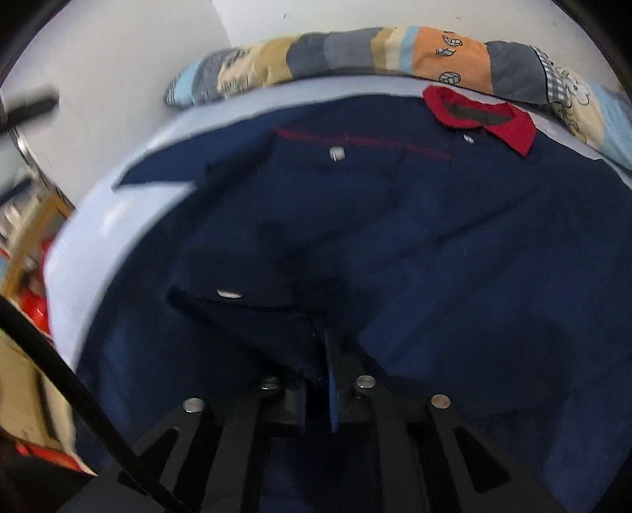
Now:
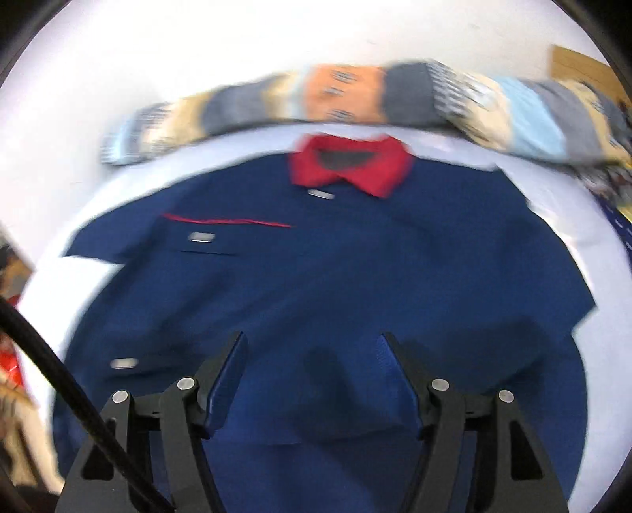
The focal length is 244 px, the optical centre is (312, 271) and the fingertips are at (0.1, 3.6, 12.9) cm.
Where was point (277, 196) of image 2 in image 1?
[413, 130]
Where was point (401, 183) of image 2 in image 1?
[535, 147]
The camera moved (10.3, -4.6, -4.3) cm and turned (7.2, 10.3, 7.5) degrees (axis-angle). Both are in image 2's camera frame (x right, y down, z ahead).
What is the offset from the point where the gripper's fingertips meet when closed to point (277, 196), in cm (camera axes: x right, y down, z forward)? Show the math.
Same point in image 1: (413, 130)
Lens distortion: too large to triangulate
Depth by eye ~ 30.1 cm
Right of the camera ~ -4.5 cm
Down from the camera ~ -9.7 cm
From the fingertips = (right, down, depth) - fingertips = (-4.5, -9.7, 30.1) - (0.1, 3.6, 12.9) = (-4.6, -13.3, 17.2) cm
Between the fingers? no
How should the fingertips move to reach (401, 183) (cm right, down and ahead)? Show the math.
Same point in image 1: (535, 147)
Lens distortion: too large to triangulate
Depth by eye ~ 27.7 cm
Right of the camera ~ 11.2 cm
Down from the camera ~ -11.1 cm
From the fingertips = (right, down, depth) - fingertips = (11.2, -11.1, 27.7) - (0.1, 3.6, 12.9) = (11.1, -14.7, 14.8) cm
Between the fingers? no
